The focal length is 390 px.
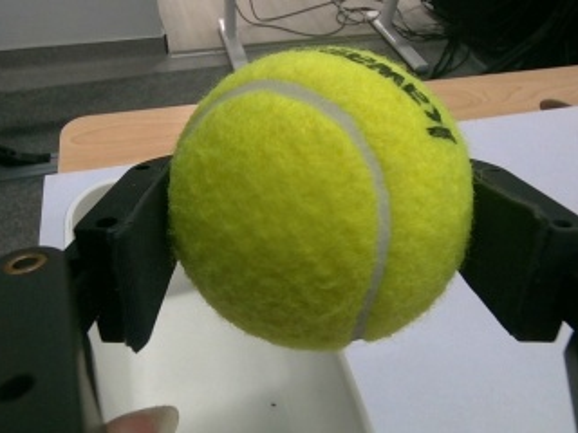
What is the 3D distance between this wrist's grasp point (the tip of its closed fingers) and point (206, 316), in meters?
0.16

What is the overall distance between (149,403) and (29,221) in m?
1.09

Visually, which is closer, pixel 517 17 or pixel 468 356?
pixel 468 356

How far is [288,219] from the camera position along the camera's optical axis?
74 mm

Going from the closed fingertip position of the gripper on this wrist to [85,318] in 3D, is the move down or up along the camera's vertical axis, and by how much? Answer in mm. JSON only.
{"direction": "down", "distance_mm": 25}

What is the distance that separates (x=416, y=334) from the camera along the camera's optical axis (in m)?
0.25

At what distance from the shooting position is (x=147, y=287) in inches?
3.33

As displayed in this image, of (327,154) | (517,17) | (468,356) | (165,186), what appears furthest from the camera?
(517,17)

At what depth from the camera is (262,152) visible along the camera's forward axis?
0.242 feet

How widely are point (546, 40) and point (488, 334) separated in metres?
1.58

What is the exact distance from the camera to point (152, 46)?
1.65 meters

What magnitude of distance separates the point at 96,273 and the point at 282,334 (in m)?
0.04

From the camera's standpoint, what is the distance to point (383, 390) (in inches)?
9.05

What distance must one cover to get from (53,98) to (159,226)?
1.64 m

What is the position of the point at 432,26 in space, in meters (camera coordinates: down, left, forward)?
(-1.030, -0.775, 2.109)

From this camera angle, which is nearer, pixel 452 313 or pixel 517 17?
pixel 452 313

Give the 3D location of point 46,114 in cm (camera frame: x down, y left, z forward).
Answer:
(-36.2, 86.1, 137.6)

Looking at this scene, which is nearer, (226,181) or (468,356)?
(226,181)

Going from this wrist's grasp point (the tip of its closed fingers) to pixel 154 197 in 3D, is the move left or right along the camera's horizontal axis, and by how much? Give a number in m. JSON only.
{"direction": "left", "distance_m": 0.035}

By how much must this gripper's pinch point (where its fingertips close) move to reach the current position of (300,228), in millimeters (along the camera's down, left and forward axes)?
(7, 2, -34)

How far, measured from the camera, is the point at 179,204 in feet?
0.29

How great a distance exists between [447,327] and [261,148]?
0.760 ft

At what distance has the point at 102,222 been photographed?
7.8 centimetres

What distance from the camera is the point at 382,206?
73mm

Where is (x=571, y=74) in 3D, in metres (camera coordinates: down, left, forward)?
(-0.196, -0.391, 0.539)

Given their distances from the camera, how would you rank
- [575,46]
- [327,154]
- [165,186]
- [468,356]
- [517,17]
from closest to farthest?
[327,154] → [165,186] → [468,356] → [575,46] → [517,17]
